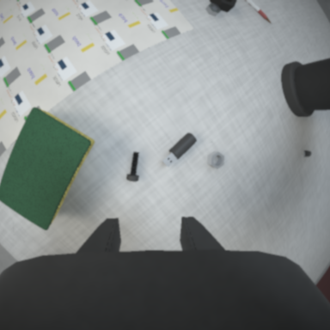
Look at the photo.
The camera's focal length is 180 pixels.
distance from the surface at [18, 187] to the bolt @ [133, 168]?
Approximately 10.1 cm.
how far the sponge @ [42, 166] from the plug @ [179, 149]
Approximately 11.7 cm.
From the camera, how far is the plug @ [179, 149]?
Approximately 16.2 cm.
